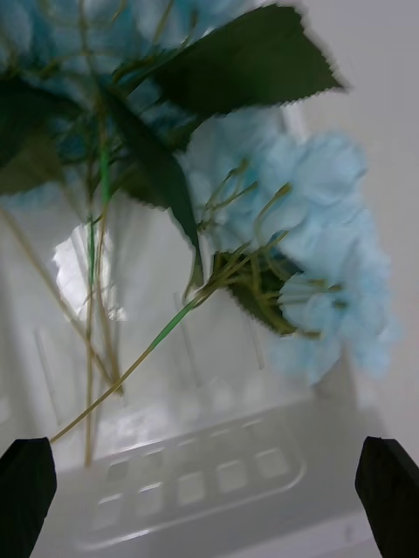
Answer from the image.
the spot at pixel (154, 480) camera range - 22 centimetres
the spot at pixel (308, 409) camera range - 26 centimetres
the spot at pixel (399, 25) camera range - 30 centimetres
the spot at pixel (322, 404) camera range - 26 centimetres
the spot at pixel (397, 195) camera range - 29 centimetres
